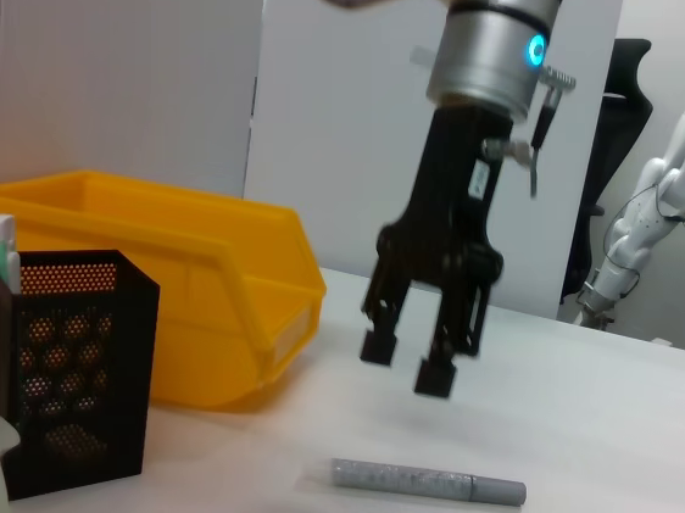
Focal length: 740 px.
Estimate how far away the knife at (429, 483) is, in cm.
43.4
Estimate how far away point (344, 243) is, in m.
0.907
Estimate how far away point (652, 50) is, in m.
2.470
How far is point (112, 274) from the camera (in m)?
0.446
